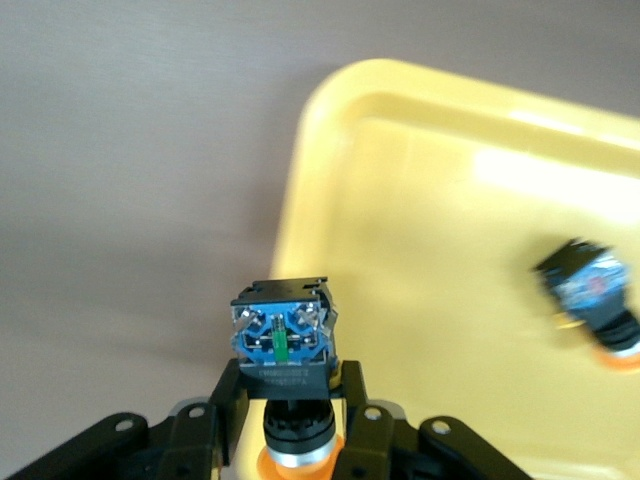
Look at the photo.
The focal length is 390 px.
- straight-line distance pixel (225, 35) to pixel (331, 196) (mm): 97
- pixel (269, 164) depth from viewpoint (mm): 210
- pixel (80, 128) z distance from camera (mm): 199
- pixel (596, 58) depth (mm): 207
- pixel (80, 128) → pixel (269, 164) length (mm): 99
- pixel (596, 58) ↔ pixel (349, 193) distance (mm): 151
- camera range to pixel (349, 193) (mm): 217
